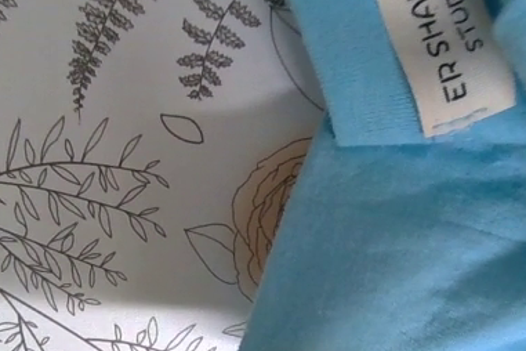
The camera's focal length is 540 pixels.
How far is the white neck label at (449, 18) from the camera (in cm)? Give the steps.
Real span ~ 1.6 cm
Endpoints: (389, 30), (485, 11)
Apparent span = sqrt((485 - 389)**2 + (30 - 11)**2) = 98 px
Distance = focal length * real span / apparent span = 540 * 1.6 / 98 = 8.8 cm
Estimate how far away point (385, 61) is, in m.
0.093
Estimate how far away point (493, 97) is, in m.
0.093
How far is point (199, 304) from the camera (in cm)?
11.8
